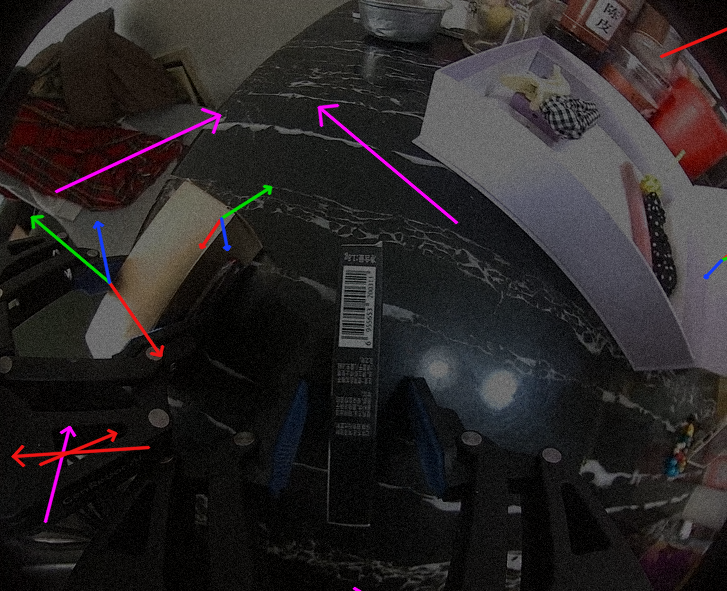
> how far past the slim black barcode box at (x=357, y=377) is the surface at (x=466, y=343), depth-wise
27mm
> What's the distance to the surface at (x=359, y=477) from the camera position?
93mm
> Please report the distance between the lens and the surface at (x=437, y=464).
69mm
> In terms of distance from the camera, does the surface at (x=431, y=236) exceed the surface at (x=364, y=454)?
Yes
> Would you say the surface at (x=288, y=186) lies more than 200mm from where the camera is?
No
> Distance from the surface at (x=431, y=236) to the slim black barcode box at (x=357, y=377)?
83mm
